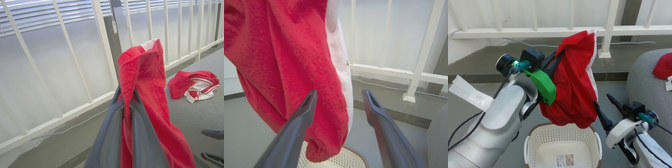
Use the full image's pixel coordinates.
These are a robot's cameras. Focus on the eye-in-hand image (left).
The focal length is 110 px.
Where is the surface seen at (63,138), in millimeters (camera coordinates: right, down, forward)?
(-332, 375, 822)

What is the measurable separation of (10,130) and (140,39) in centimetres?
120.3

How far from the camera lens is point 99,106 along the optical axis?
3.455 ft

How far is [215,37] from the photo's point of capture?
57.77 inches

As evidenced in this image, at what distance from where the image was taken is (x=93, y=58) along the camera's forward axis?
960 millimetres

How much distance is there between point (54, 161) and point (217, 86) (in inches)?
36.70

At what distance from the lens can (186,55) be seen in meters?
1.18

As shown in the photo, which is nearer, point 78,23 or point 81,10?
point 81,10

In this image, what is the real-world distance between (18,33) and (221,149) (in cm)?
93.5

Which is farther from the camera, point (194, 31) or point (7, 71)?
point (194, 31)

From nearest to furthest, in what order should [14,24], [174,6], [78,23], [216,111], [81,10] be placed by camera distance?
[216,111]
[14,24]
[81,10]
[78,23]
[174,6]

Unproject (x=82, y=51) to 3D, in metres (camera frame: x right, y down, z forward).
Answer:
(-0.230, -0.251, 0.899)

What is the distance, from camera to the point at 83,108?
0.76 m

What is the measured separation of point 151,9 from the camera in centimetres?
87.6

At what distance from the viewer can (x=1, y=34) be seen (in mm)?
516

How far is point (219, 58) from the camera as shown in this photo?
69.6 centimetres

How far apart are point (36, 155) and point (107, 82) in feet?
2.36

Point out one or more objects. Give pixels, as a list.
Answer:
- garment (145, 76)
